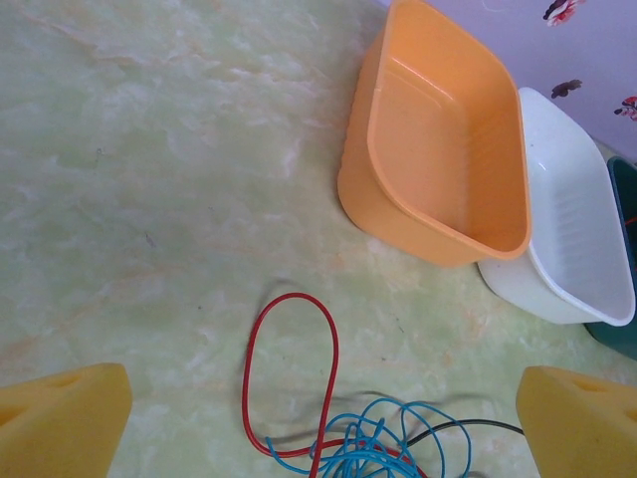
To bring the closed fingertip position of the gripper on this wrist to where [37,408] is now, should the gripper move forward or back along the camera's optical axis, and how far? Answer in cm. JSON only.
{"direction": "back", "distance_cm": 2.6}

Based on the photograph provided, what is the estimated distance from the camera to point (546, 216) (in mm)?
471

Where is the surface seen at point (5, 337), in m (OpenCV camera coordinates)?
(-0.148, 0.047, 0.183)

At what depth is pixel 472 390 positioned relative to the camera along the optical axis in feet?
1.044

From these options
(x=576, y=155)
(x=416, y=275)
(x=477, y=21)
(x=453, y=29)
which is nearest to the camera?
(x=416, y=275)

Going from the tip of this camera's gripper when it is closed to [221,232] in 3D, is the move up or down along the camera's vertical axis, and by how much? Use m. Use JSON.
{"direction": "up", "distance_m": 0.034}

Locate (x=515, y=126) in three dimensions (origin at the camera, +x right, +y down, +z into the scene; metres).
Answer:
(0.189, -0.107, 0.373)

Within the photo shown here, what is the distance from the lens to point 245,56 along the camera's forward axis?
1.052 feet

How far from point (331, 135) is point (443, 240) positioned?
0.133 metres

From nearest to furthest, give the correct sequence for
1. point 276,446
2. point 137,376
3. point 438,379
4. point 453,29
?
point 137,376
point 276,446
point 438,379
point 453,29

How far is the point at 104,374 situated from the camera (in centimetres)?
8.5

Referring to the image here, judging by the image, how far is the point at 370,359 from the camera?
11.03 inches

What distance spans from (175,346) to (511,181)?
306mm

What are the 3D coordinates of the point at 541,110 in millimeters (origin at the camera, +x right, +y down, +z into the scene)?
(255, -147, 442)

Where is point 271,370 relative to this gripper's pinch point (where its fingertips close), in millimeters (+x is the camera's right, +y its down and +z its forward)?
(-30, 52, 146)

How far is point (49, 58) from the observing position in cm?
23.9

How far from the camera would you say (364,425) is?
0.851 feet

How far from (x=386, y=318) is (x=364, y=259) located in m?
0.048

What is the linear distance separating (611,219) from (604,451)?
1.475 ft

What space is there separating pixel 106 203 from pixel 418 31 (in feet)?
1.083

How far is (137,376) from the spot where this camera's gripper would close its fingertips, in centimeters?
15.2

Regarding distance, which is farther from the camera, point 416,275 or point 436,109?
point 436,109

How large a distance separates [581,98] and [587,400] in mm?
706

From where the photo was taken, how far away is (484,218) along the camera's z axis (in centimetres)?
35.8

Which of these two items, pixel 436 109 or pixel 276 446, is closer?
pixel 276 446

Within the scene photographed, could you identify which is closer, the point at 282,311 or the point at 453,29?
the point at 282,311

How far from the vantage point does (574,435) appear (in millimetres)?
75
